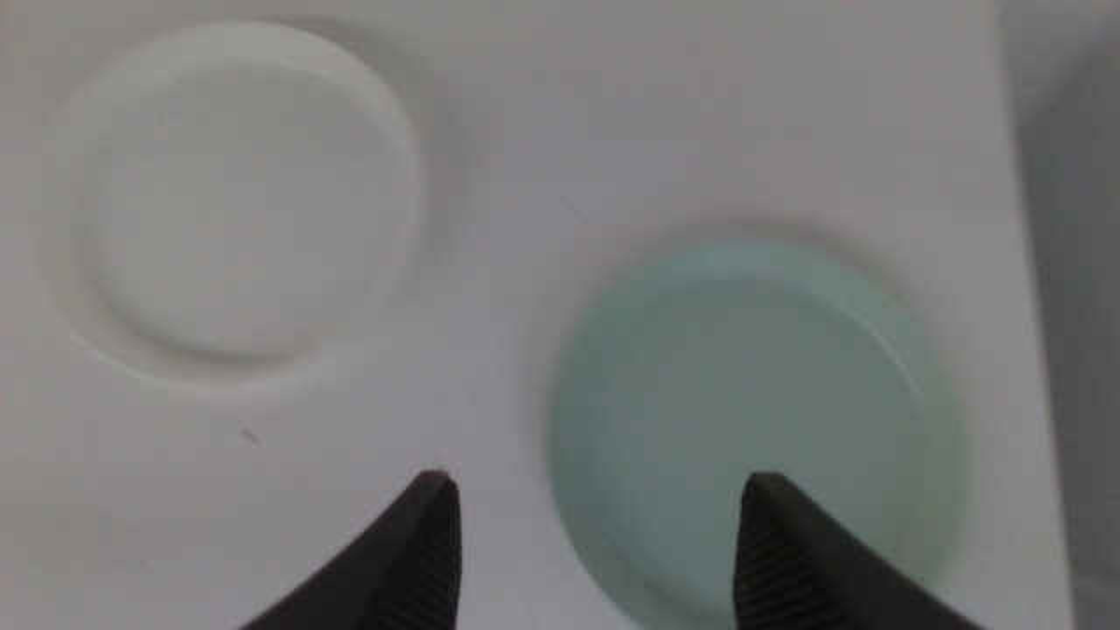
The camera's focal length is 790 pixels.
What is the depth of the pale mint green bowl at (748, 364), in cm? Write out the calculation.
Actual size ≈ 18.8 cm
Edges: (551, 469), (949, 387)
Size in the image = √((949 - 551)² + (469 - 387)²) = 406 px
Depth = focal length × actual size / size in the image = 790 × 18.8 / 406 = 36.6 cm
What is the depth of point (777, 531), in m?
0.099
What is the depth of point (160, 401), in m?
0.368
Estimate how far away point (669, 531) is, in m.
0.348
